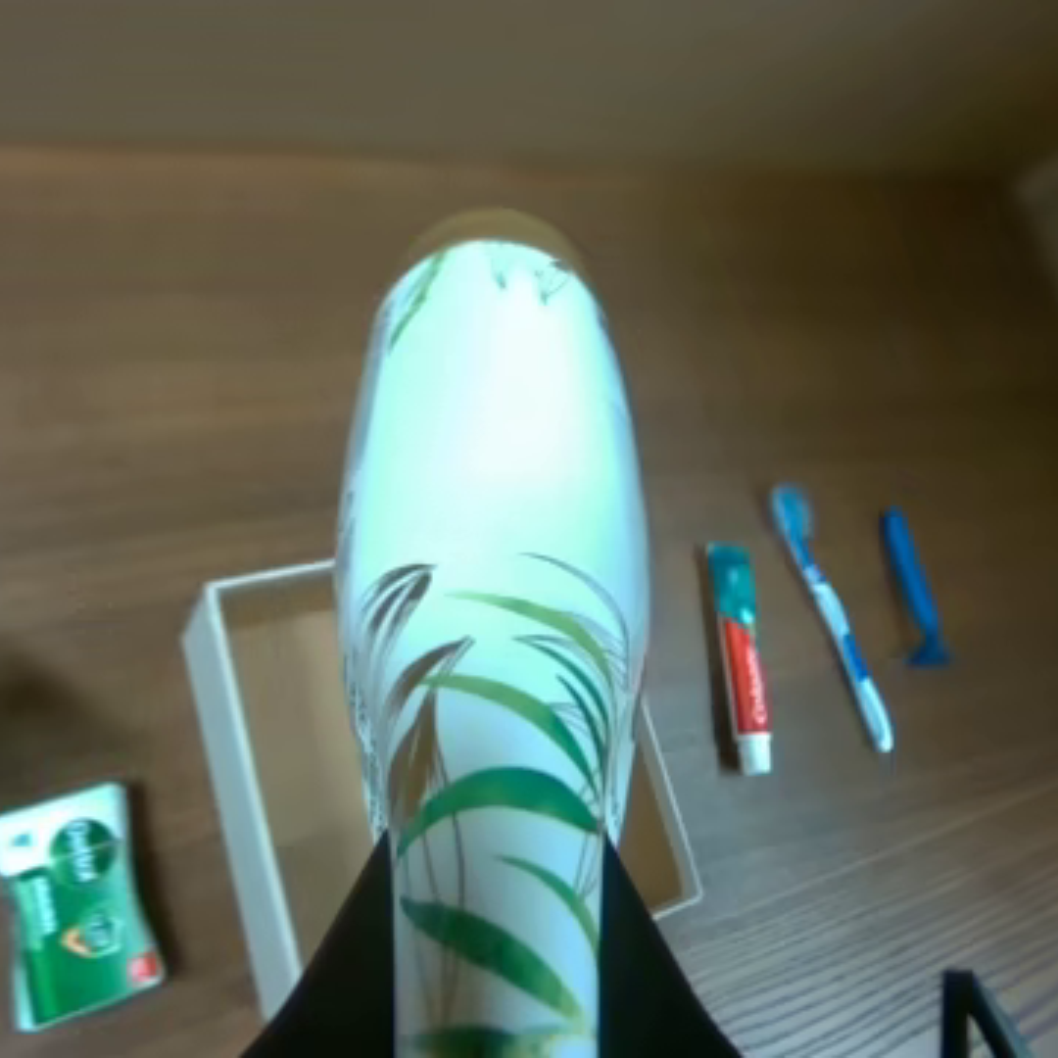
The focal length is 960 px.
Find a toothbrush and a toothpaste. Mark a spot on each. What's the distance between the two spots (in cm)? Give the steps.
Toothbrush: at (792, 512), depth ≈ 64.8 cm
Toothpaste: at (733, 589), depth ≈ 60.6 cm
Gap in the image plane ≈ 7.0 cm
Depth gap = 64.8 − 60.6 = 4.2 cm
Straight-line distance = √(gap in the image plane² + depth gap²) = √(7.0² + 4.2²) = 8.2 cm
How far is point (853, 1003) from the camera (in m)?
0.563
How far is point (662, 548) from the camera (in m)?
0.607
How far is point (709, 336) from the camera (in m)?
0.679
